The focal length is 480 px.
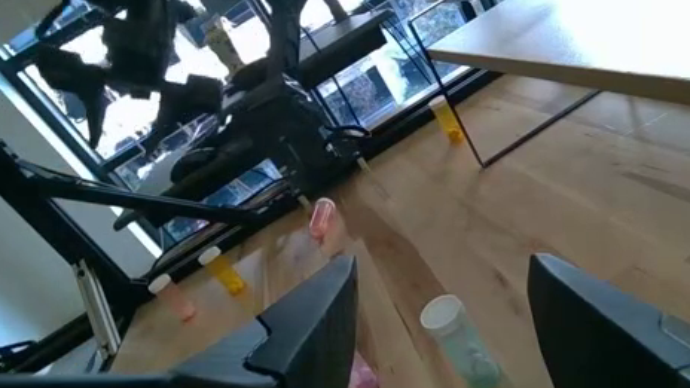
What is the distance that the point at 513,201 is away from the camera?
447 millimetres

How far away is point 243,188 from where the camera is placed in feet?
3.328

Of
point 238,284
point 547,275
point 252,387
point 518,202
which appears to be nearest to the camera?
point 252,387

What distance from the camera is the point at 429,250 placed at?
1.503ft

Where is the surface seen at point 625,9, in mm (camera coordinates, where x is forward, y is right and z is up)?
(271, 170, 112)

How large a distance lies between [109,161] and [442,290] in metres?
3.658

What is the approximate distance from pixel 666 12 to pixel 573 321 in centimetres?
23.6

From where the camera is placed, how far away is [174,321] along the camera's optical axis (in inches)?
25.69

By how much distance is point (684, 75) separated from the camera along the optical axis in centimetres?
17.4

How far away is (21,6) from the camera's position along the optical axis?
10.948ft

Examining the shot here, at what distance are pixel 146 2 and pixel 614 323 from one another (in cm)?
60.4

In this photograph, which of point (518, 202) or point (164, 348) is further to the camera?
point (164, 348)

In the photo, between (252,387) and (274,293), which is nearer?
(252,387)

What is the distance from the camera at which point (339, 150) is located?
2.523ft

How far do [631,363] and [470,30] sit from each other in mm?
425

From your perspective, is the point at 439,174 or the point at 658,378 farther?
the point at 439,174

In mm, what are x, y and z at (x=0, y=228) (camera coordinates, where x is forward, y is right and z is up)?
(2984, -1935, -194)

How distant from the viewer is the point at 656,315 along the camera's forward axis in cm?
6.9

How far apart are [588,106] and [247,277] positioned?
1.531 feet

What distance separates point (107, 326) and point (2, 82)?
338.1cm

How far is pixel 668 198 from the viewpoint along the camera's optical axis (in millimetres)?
334

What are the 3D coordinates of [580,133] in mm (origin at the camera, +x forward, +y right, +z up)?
(481, 249, 64)

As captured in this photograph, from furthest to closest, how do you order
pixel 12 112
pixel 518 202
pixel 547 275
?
pixel 12 112 → pixel 518 202 → pixel 547 275
